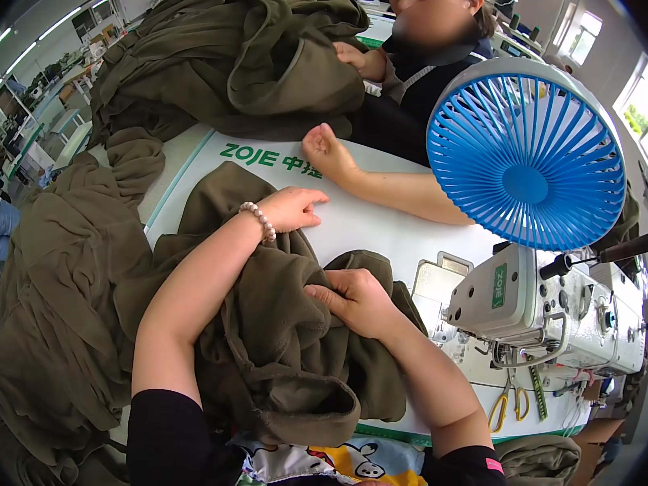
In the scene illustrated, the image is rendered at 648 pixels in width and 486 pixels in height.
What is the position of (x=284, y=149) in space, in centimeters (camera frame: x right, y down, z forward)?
(-8.0, -19.2, 48.3)

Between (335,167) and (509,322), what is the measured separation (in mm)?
328

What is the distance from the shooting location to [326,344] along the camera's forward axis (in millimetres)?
256

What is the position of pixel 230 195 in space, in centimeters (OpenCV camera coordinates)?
(-16.0, -8.1, 40.3)

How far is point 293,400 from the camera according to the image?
0.183 meters

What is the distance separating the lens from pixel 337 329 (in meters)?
0.271

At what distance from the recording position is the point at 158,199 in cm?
42.2

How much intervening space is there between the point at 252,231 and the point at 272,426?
0.725 ft

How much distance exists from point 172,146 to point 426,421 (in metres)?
0.732

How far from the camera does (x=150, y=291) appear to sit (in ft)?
0.909

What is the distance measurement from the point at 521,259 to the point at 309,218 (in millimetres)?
291

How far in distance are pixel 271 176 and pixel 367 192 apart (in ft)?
0.584

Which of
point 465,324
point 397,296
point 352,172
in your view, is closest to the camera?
point 465,324

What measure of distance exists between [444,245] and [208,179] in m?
0.421

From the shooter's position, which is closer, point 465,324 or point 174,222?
point 465,324

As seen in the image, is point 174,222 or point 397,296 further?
point 174,222

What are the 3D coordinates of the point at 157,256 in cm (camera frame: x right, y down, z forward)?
(-27.8, 2.1, 35.2)

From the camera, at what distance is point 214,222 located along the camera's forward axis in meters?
0.370

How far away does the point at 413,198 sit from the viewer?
402mm

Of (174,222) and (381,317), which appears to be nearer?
(381,317)

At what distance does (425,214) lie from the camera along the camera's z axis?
0.419m

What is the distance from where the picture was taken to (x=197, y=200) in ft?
1.184

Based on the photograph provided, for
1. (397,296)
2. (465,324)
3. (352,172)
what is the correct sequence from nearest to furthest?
(465,324) → (397,296) → (352,172)
